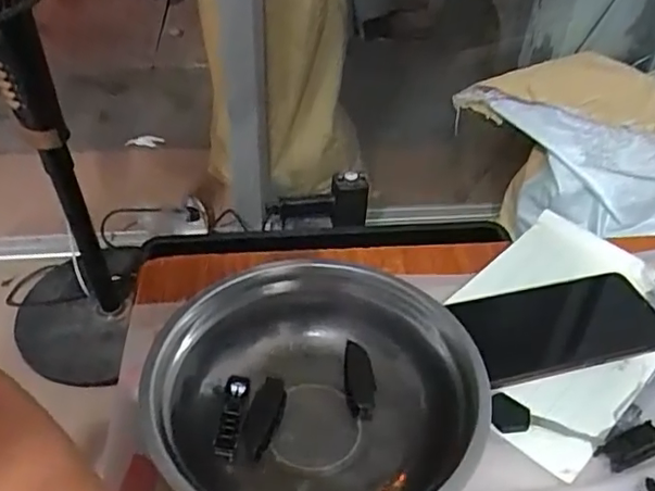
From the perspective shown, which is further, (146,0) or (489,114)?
(146,0)

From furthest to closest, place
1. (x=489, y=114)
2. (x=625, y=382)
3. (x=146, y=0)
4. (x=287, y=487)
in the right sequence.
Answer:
(x=146, y=0) > (x=489, y=114) > (x=625, y=382) > (x=287, y=487)

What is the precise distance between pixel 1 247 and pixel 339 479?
1.202 m

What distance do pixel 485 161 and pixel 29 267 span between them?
1.031 m

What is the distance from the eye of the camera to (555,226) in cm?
53.2

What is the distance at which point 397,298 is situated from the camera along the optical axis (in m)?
0.429

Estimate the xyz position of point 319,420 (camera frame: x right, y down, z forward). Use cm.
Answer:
(-0.5, 12.1, 42.3)

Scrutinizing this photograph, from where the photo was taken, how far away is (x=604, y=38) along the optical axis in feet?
4.039

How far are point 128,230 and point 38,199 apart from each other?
17.20 inches

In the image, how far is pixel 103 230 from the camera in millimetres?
1352

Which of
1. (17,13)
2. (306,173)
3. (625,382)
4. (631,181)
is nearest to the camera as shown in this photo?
(625,382)

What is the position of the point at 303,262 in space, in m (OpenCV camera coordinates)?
(-0.017, 0.012, 0.447)

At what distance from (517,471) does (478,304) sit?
0.136 meters

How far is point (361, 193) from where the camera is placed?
3.898 ft

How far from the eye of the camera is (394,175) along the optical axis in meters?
1.584

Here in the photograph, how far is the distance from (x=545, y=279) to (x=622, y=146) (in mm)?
626

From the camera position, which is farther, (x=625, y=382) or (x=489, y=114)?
(x=489, y=114)

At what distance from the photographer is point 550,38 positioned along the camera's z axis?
127.0 cm

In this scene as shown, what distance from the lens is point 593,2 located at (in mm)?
1193

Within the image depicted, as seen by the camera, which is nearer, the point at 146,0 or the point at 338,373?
the point at 338,373

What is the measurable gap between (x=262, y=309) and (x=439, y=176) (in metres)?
1.149

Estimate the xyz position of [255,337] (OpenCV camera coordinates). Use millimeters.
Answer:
(-51, 66, 439)

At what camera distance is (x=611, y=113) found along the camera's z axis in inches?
40.35
